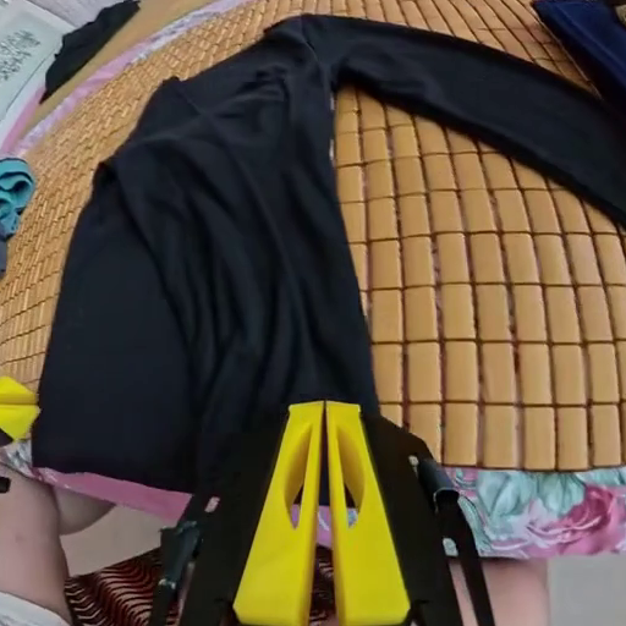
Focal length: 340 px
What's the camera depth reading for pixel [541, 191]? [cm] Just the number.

20.8

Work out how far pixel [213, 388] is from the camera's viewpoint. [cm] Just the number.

23.0

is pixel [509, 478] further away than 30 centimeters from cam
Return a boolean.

false

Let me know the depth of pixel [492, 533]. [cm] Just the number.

15.7

